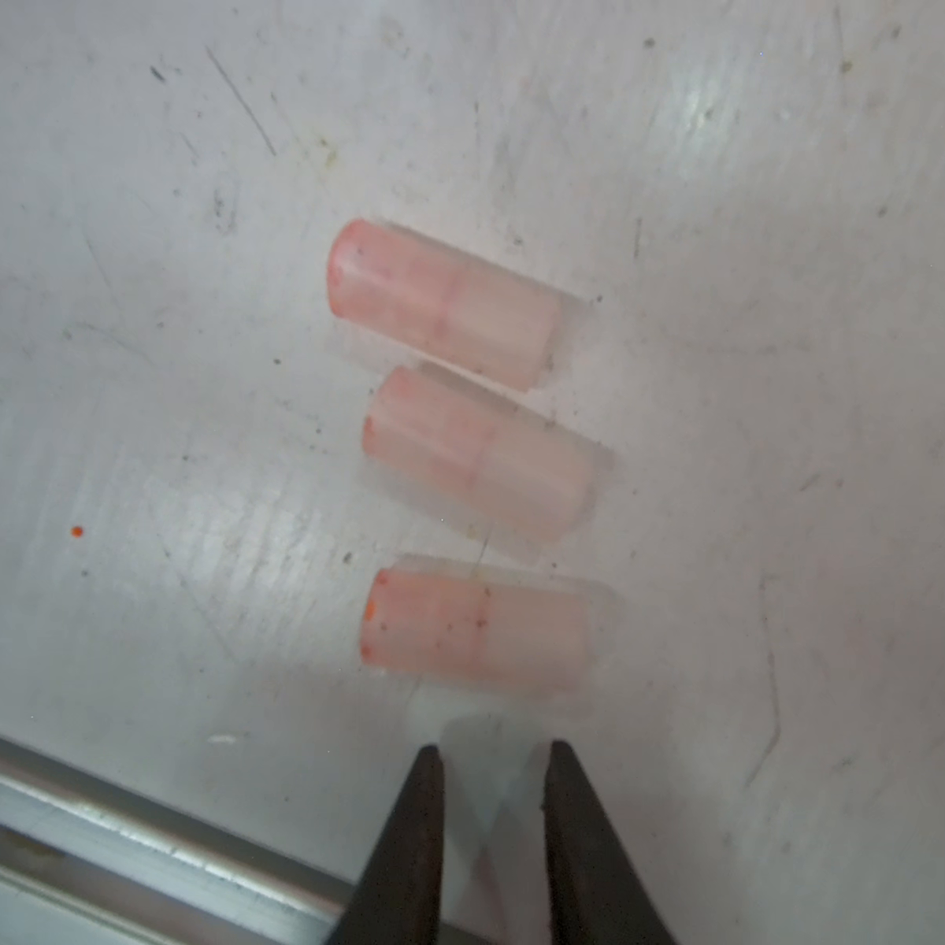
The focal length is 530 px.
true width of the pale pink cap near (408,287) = 1.8 cm
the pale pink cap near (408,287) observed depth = 9.4 cm
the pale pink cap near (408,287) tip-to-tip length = 4.2 cm
